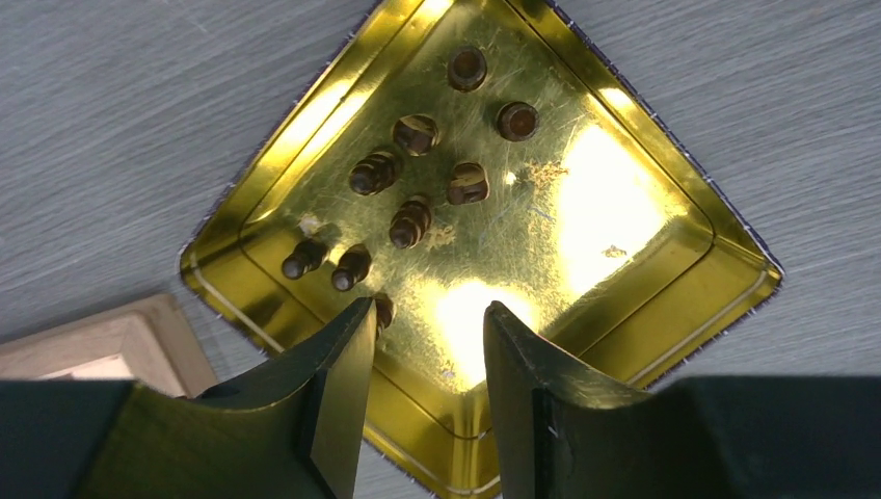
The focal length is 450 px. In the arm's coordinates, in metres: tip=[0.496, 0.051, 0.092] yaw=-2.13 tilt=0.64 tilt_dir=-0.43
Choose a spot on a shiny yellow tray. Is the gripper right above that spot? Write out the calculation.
Shiny yellow tray: at (604, 241)
Where the gripper would land: (443, 256)
Gap right in the picture ~ 0.075 m
Gap up in the picture ~ 0.008 m
Picture right, in the arm's axes = (cos(yaw), sin(yaw)) = (cos(-2.13), sin(-2.13)) = (-0.531, -0.848)
Picture up, in the arm's axes = (-sin(yaw), cos(yaw)) = (0.848, -0.531)
Move = gap right * picture right + gap up * picture up = 0.075 * (-0.531, -0.848) + 0.008 * (0.848, -0.531) = (-0.033, -0.068) m
Target = tip + move = (0.496, 0.051) + (-0.033, -0.068) = (0.463, -0.017) m
Length of the move = sqrt((-0.033)**2 + (-0.068)**2) = 0.076 m
Lined up (within 0.02 m)? 0.076 >= 0.02, so no
